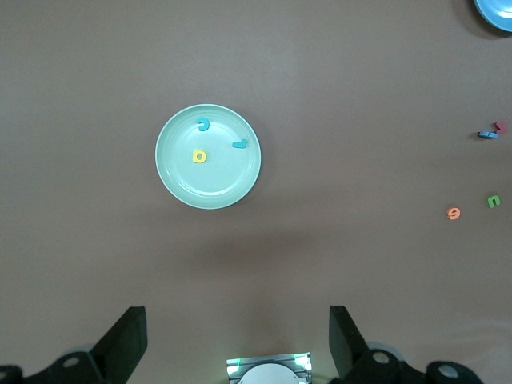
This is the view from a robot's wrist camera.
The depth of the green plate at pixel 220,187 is 24.1 inches.
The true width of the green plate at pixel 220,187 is 7.8 inches.
